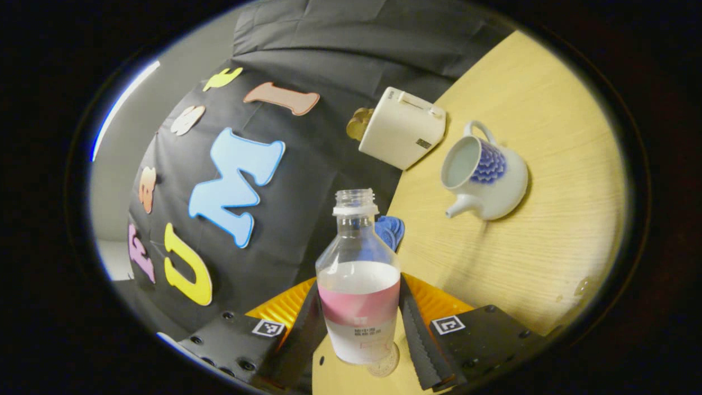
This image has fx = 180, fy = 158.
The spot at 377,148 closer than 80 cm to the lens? Yes
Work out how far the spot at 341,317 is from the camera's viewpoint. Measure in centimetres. 9.8
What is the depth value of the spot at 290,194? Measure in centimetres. 49.4
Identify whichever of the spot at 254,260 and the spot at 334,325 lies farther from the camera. spot at 254,260
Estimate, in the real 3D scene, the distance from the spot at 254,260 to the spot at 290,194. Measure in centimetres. 25.5
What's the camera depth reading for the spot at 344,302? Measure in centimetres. 9.7
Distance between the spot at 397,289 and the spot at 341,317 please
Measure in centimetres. 4.6
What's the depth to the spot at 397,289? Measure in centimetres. 10.8
